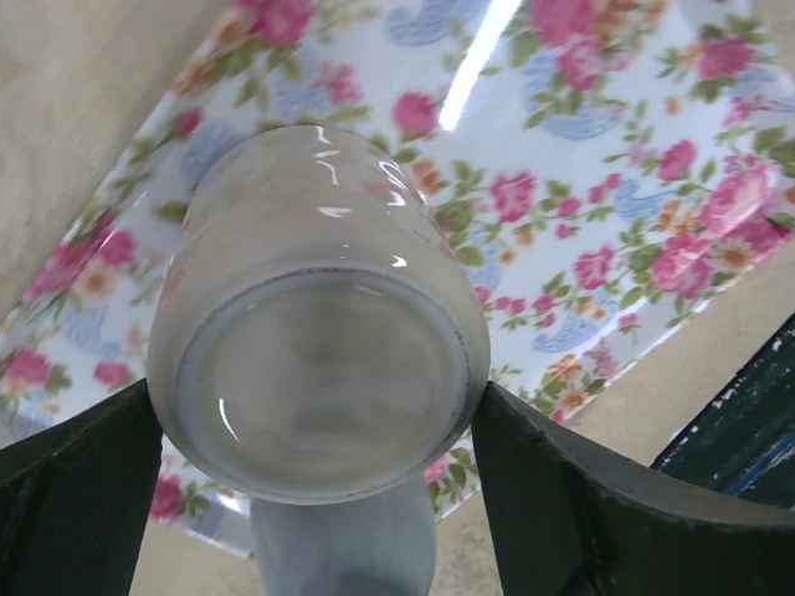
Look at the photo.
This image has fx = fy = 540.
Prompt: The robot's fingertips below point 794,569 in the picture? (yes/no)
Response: No

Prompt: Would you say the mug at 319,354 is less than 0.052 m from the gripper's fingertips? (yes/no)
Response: Yes

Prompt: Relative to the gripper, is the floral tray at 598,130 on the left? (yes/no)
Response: No

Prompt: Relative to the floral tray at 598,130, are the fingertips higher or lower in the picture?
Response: Lower

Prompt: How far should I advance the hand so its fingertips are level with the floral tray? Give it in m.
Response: 0.094

